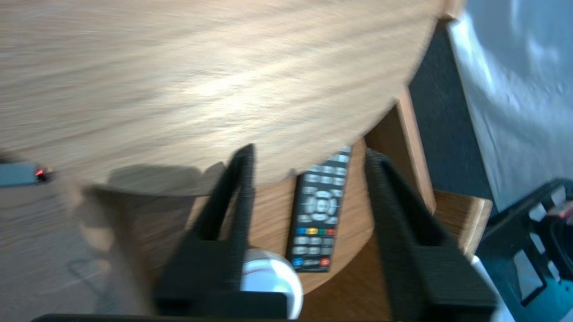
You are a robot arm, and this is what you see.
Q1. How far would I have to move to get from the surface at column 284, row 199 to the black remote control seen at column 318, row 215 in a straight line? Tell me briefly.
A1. It's about 1.5 inches.

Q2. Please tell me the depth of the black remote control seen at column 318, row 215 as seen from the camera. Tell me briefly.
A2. About 11.8 inches from the camera.

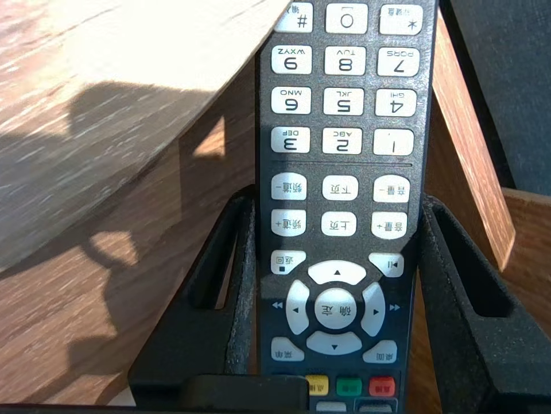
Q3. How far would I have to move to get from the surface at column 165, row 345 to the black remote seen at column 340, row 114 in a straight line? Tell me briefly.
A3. It's about 2.4 inches.

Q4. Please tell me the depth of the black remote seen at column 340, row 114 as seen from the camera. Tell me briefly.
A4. About 3.5 inches from the camera.

